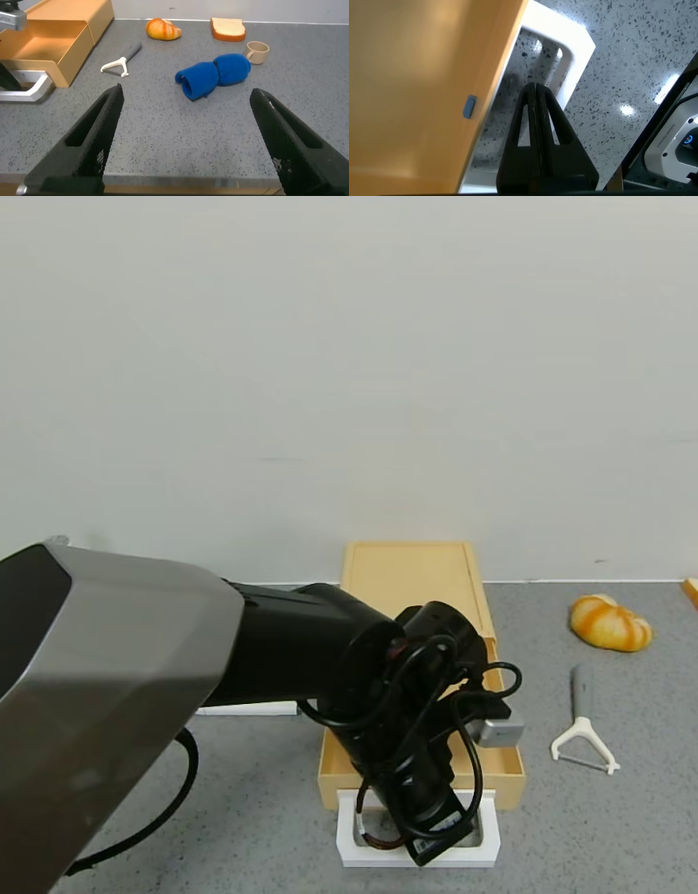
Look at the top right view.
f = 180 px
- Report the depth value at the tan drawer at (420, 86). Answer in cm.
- Estimated at 12.3 centimeters.
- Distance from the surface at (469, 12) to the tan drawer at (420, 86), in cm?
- About 6.1 centimeters, straight-line.
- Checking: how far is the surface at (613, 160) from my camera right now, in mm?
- 201 millimeters, roughly.
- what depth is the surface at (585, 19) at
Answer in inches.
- Somewhere near 5.3 inches.
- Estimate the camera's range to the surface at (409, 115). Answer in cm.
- Maybe 12.9 centimeters.
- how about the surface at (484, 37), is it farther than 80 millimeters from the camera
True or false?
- true
